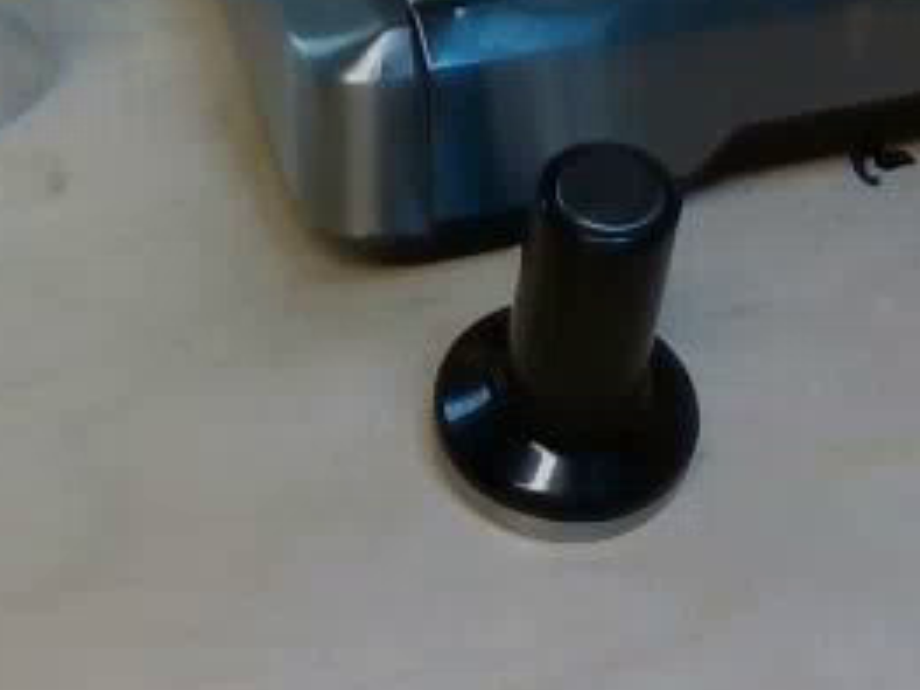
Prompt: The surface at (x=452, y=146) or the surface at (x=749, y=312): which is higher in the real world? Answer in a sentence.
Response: It's the surface at (x=452, y=146).

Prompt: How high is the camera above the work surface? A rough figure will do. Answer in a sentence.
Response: It's 0.32 m up.

